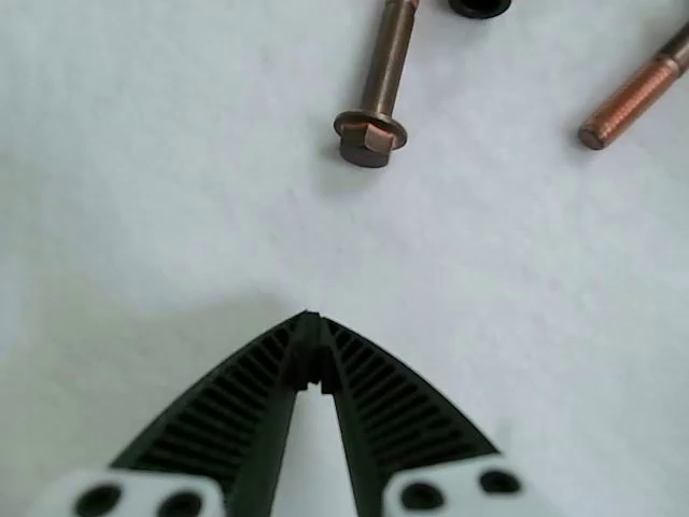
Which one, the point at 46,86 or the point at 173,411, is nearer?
the point at 173,411

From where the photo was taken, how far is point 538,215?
13.9 cm

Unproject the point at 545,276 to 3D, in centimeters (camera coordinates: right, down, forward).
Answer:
(5.6, 0.5, 13.7)

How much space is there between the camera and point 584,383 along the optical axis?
0.437 feet

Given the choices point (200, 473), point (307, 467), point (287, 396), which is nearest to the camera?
point (200, 473)

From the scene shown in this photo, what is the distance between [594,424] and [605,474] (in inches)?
0.51

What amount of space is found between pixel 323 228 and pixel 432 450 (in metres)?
0.074

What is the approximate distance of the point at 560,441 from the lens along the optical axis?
132mm

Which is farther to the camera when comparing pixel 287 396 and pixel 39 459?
pixel 39 459

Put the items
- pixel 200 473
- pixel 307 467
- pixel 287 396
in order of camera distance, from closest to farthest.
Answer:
pixel 200 473 < pixel 287 396 < pixel 307 467

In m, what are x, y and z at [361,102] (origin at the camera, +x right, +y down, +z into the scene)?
(0.004, -0.044, 0.137)

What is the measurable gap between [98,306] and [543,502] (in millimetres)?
124

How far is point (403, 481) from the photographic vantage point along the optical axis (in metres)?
0.072

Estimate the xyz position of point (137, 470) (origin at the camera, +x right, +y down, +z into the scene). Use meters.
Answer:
(-0.033, 0.034, 0.078)

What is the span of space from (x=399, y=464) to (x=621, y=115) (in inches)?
4.45

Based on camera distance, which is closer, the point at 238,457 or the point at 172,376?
the point at 238,457

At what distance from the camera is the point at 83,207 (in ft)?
0.474

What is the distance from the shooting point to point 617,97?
0.136m

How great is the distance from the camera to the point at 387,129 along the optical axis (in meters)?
0.129

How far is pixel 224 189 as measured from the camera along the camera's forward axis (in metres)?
0.144

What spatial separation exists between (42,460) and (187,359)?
4.9cm

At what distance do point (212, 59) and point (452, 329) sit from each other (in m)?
0.107

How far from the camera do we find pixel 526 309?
0.136 m
